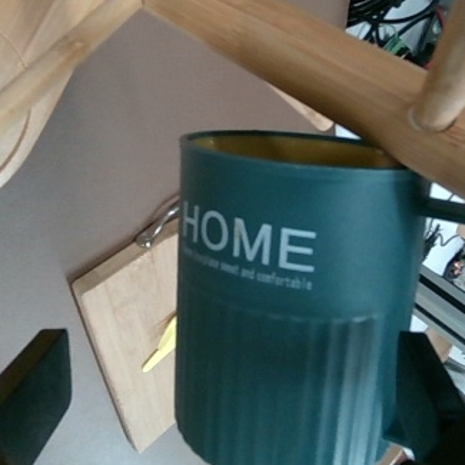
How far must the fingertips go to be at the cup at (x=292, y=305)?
3.2 cm
